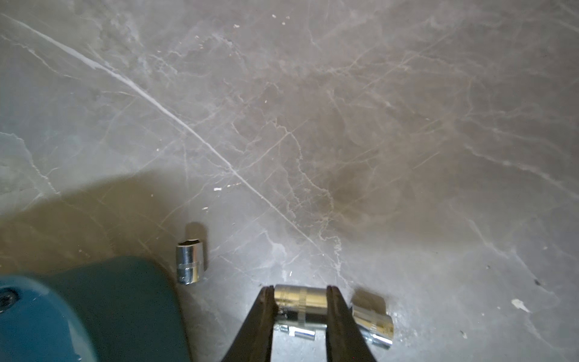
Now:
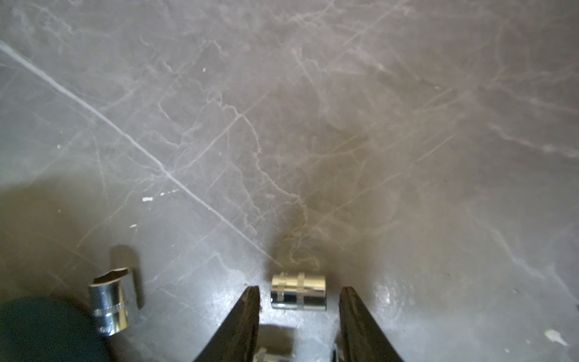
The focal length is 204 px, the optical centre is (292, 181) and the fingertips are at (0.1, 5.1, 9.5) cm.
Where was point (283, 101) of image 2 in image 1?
[320, 124]
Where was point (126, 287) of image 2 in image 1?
[197, 252]
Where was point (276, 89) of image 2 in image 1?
[315, 116]
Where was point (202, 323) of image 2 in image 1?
[250, 284]
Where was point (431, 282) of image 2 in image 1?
[424, 258]
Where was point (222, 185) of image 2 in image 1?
[272, 181]
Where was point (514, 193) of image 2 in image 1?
[484, 194]
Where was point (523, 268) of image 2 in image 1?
[492, 249]
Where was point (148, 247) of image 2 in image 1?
[214, 224]
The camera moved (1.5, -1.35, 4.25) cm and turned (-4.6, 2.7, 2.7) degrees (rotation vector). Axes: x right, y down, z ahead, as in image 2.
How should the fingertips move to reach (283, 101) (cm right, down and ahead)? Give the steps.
Match in image 1: (320, 124)
Lens distortion: small
Corrected for the turn = (320, 124) rotated by (4.6, -2.7, -2.7) degrees = (308, 105)
Shift in x = 308 - 283 = 25 px
Pixels from centre = 308 - 292 = 16 px
Depth = (focal length · move right - pixels from centre · move ahead) / shift = (204 · 1.5 - 16 · 4.25) / 25 = (306 - 68) / 25 = 238 / 25 = 9.5 cm
Right of the camera ≈ -0.4 cm
Down from the camera ≈ -3.5 cm
Offset = (right, down, depth) - fingertips = (-0.4, -3.5, 9.5) - (0.1, 5.1, 9.5) = (-0.5, -8.6, 0.0) cm
Would the fingertips close on that exact spot? no
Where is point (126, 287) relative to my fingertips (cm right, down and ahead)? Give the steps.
Match in image 1: (197, 252)
Lens distortion: small
Corrected for the turn = (197, 252) rotated by (4.6, -2.7, -2.7) degrees = (191, 240)
Shift in x = 191 - 126 = 65 px
Pixels from centre = 191 - 292 = -101 px
Depth = (focal length · move right - pixels from centre · move ahead) / shift = (204 · 1.5 - (-101) · 4.25) / 65 = (306 - (-429.25)) / 65 = 735.25 / 65 = 11.3 cm
Right of the camera ≈ -9.3 cm
Down from the camera ≈ 5.5 cm
Offset = (right, down, depth) - fingertips = (-9.3, 5.5, 11.3) - (0.1, 5.1, 9.5) = (-9.4, 0.4, 1.8) cm
Would the fingertips close on that exact spot? no
